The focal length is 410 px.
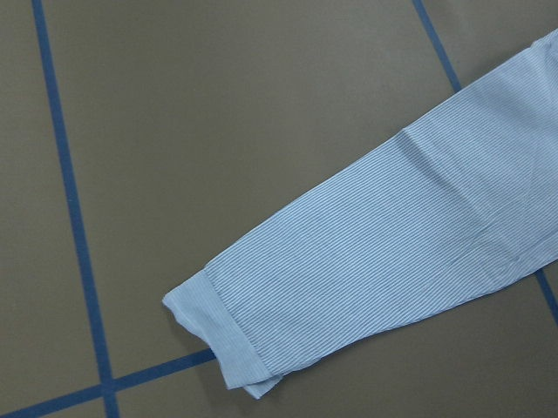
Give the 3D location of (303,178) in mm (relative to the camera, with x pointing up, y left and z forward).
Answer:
(32, -24, 393)

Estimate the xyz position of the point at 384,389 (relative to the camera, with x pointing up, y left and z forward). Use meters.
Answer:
(-0.154, -0.091, 0.349)

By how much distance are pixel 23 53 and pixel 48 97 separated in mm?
56

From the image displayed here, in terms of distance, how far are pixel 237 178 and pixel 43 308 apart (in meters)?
0.20

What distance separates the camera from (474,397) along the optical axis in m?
0.35

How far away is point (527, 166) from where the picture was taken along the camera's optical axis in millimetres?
420

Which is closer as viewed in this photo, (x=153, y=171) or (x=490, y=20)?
(x=153, y=171)

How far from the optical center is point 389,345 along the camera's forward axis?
1.178 feet

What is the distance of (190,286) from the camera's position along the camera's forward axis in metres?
0.35

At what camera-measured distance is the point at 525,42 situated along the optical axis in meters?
0.46

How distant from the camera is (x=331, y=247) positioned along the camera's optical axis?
1.232 feet

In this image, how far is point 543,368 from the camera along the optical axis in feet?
1.21

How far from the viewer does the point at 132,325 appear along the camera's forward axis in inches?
13.49

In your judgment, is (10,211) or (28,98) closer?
(10,211)

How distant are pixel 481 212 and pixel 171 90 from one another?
33.0 cm

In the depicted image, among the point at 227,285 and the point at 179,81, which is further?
the point at 179,81

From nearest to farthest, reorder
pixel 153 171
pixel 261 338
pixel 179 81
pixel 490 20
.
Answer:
pixel 261 338
pixel 153 171
pixel 179 81
pixel 490 20

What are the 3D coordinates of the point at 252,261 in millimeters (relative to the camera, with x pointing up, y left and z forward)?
(-45, 24, 362)

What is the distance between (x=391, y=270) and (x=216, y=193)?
17.8 centimetres

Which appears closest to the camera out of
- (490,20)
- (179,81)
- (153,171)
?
(153,171)

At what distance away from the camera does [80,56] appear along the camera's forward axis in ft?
1.32

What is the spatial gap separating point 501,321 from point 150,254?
12.87 inches

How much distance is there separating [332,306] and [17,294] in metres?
0.27
